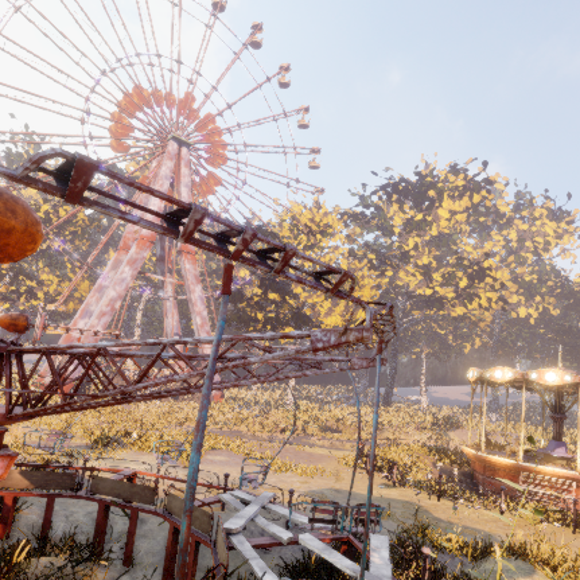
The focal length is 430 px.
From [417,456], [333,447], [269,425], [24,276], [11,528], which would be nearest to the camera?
[11,528]

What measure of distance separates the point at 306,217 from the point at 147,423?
2107cm

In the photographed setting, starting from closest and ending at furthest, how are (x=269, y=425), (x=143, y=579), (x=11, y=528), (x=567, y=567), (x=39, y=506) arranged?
1. (x=143, y=579)
2. (x=11, y=528)
3. (x=567, y=567)
4. (x=39, y=506)
5. (x=269, y=425)

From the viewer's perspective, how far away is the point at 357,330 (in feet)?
10.3

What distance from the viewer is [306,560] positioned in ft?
27.5

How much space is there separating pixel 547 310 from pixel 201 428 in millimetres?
73532

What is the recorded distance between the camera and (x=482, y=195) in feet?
168

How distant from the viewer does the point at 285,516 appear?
8.22 meters

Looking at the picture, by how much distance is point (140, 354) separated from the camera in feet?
18.1

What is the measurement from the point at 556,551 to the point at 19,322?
13.9 metres

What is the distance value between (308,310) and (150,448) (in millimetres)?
27319

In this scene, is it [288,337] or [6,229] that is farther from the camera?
[288,337]

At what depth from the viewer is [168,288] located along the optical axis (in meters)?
48.8

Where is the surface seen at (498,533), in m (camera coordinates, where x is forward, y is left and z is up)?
(11.45, -5.87, -6.87)

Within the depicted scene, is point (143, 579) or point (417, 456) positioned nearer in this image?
point (143, 579)

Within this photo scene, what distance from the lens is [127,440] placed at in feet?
61.1

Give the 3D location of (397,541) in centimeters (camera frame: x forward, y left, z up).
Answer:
(958, -253, -591)

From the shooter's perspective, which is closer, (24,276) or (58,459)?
(58,459)

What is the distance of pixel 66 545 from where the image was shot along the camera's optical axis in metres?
7.45

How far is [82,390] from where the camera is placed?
36951mm

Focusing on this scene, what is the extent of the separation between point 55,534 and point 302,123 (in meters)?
58.6

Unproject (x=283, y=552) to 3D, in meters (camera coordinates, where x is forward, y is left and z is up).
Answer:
(8.73, 0.14, -5.61)

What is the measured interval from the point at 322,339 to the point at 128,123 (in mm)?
47447
